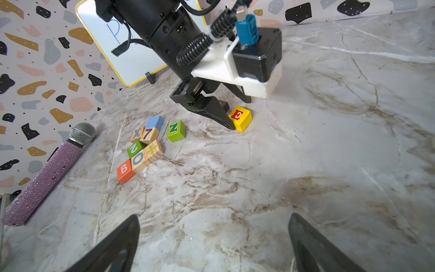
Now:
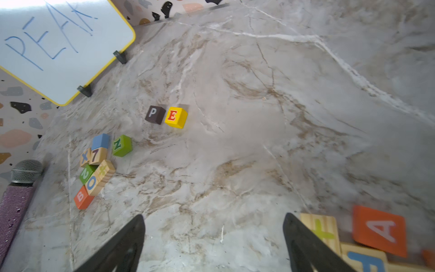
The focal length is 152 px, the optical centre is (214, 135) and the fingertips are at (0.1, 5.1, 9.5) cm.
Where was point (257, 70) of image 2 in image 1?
[352, 84]
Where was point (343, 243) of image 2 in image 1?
out of view
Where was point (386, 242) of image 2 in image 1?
out of view
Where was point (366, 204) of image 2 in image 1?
out of view
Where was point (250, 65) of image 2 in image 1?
[343, 78]
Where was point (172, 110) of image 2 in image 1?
[238, 109]
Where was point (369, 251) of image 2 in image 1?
out of view
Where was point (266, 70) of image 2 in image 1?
[365, 86]
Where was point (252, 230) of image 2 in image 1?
out of view
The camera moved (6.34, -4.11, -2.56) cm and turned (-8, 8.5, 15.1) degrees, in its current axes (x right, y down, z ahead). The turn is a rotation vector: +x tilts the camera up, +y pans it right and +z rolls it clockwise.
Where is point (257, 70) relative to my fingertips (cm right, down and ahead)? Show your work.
Match in image 1: (352, 84)
Lens distortion: small
Without the rotation = (352, 84) rotated by (8, -8.5, -15.1) degrees = (304, 35)
Shift in x = 304 - 257 = 47 px
Pixels from centre = 304 - 214 = 90 px
Depth = (focal length * move right - pixels from centre * move ahead) / shift = (152 * 6.34 - 90 * (-2.56)) / 47 = (963.68 - (-230.4)) / 47 = 1194.08 / 47 = 25.4 cm
Right of the camera ≈ 7.1 cm
Down from the camera ≈ -10.1 cm
From the fingertips = (right, down, depth) - fingertips = (7.1, -10.1, 25.4) - (0.1, 5.1, 9.5) = (7.0, -15.2, 15.9) cm
Between the fingers? no
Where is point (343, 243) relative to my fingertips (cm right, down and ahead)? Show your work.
Match in image 1: out of view, so can't triangulate
Estimated depth ≈ 14.0 cm
Right of the camera ≈ 12.0 cm
Down from the camera ≈ 9.4 cm
From the fingertips = (right, down, depth) - fingertips = (12.0, 9.4, 14.0) - (0.1, 5.1, 9.5) = (11.9, 4.3, 4.5) cm
Between the fingers? no
